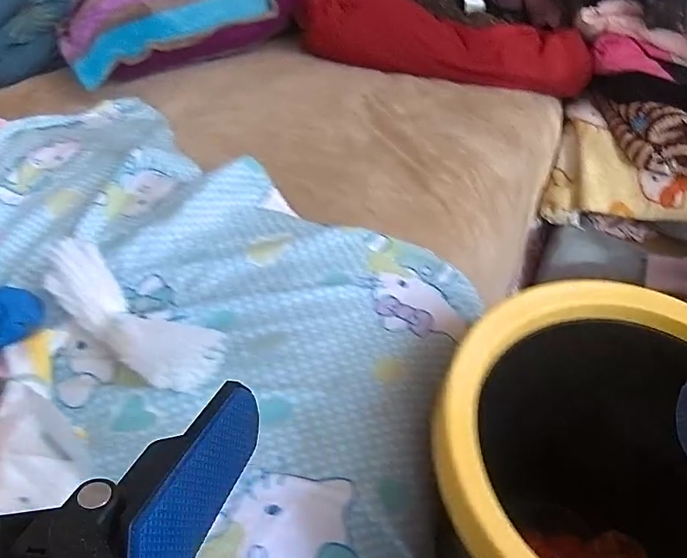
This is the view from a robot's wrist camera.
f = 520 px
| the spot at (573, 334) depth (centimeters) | 33.6 |
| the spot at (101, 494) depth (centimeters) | 7.5 |
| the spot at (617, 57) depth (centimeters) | 73.7 |
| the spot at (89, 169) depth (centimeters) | 44.7 |
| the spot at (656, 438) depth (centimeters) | 35.1 |
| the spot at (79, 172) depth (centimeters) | 43.9 |
